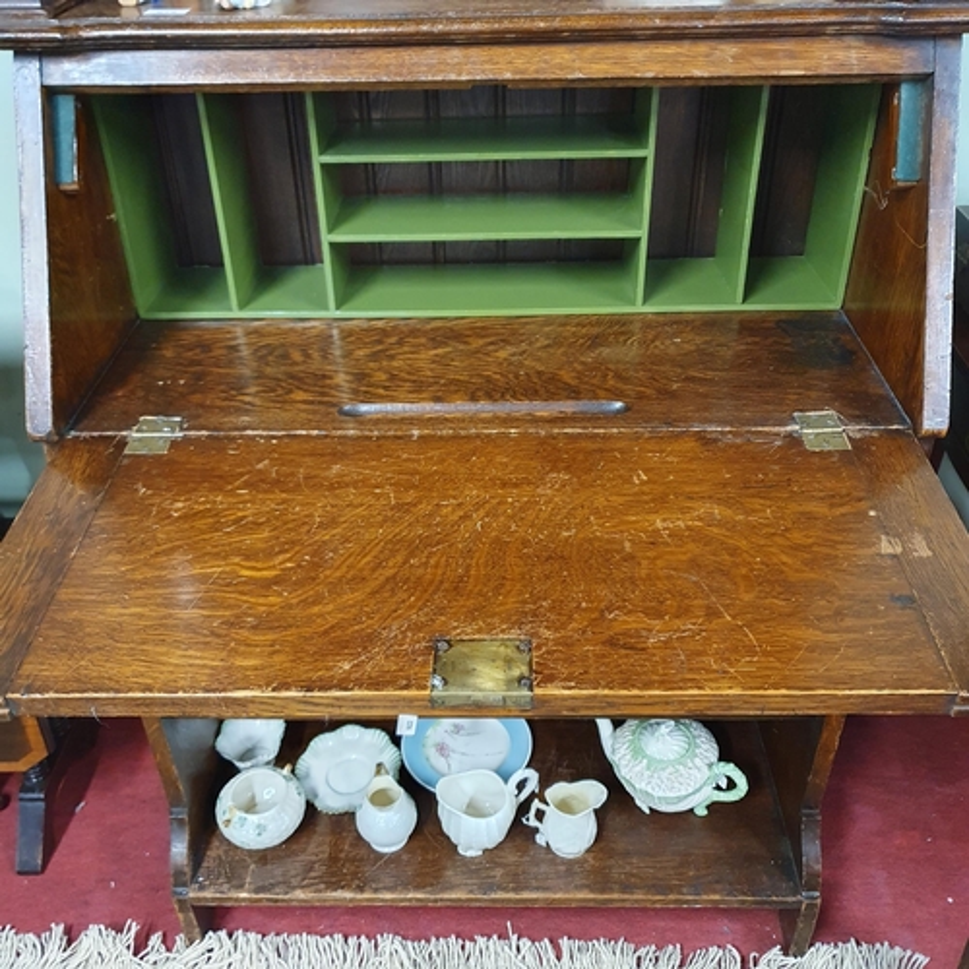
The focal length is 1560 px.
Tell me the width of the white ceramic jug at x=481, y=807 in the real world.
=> About 0.12 meters.
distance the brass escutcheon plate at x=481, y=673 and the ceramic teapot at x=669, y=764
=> 0.45 meters or so.
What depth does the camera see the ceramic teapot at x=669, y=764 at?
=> 1.74 meters from the camera.
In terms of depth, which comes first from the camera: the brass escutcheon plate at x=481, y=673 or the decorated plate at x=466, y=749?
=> It looks like the brass escutcheon plate is nearer.
